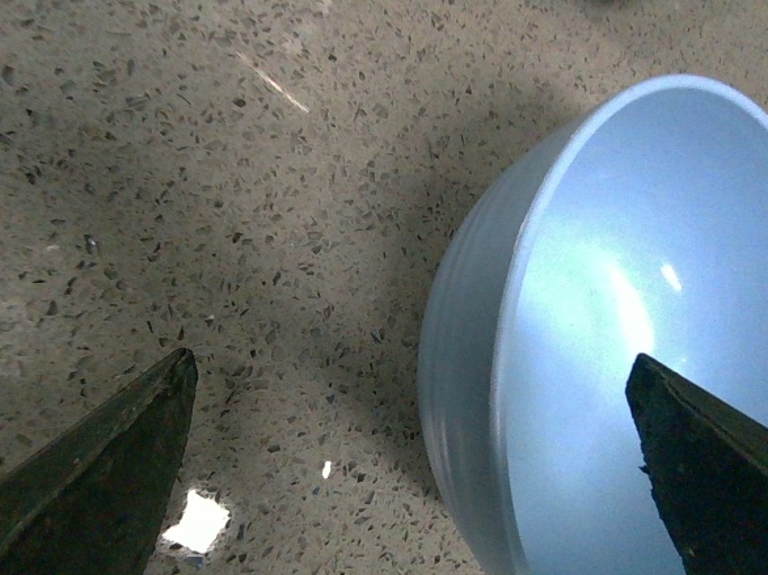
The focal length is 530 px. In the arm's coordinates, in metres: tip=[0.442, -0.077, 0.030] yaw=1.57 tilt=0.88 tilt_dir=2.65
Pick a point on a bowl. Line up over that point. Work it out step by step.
Bowl: at (621, 308)
Spot straight below the gripper: (411, 369)
Offset right in the picture ≈ 0.105 m
Offset up in the picture ≈ 0.026 m
Picture right, in the arm's axes = (cos(yaw), sin(yaw)) = (cos(1.57), sin(1.57)) = (0.001, 1.000)
Picture up, in the arm's axes = (-sin(yaw), cos(yaw)) = (-1.000, 0.001)
Move = offset right × picture right + offset up × picture up = 0.105 × (0.001, 1.000) + 0.026 × (-1.000, 0.001) = (-0.026, 0.105) m
New position = tip + move = (0.442, -0.077) + (-0.026, 0.105) = (0.416, 0.028) m
Distance to move = √((-0.026)² + 0.105²) = 0.108 m
Lined up already (within 0.02 m)? 0.108 ≥ 0.02, so no
